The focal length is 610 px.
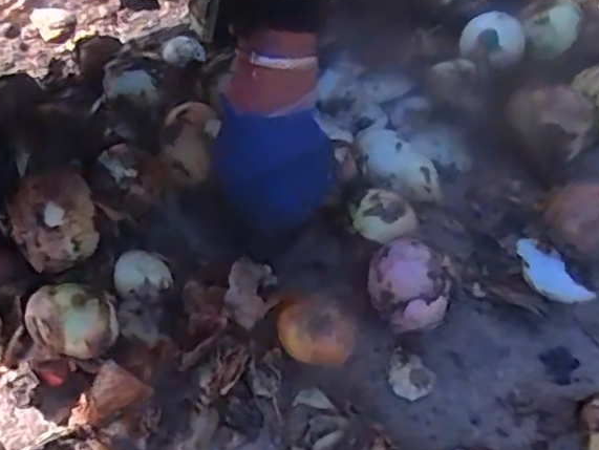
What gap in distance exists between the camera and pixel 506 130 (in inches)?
20.51

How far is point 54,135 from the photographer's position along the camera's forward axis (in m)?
0.501

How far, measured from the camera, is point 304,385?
433mm

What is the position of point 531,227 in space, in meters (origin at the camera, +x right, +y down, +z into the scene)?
(0.187, 0.002, 0.502)

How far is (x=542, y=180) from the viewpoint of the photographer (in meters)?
0.518

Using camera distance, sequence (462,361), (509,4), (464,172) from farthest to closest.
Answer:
(509,4) > (464,172) > (462,361)

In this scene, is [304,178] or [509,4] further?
[509,4]

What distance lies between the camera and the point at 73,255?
0.455 m

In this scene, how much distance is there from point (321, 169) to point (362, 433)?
0.632 feet

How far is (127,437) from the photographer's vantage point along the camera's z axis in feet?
1.377

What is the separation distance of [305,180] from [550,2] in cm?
31.1

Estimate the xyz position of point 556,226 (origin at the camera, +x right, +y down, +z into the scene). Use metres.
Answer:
(0.196, 0.001, 0.476)

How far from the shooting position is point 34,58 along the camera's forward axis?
61.8 cm

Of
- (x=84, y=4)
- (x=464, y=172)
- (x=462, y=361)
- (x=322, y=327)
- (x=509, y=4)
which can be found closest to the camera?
(x=322, y=327)

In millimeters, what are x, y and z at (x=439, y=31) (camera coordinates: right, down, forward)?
(139, -192, 614)

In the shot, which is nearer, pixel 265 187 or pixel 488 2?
pixel 265 187

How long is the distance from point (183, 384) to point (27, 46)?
1.334 feet

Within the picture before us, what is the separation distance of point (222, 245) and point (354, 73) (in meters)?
0.214

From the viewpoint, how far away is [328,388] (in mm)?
438

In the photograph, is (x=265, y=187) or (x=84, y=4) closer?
(x=265, y=187)

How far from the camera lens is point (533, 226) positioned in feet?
1.644

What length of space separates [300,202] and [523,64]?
0.830ft

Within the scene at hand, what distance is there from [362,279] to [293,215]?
7.4 centimetres
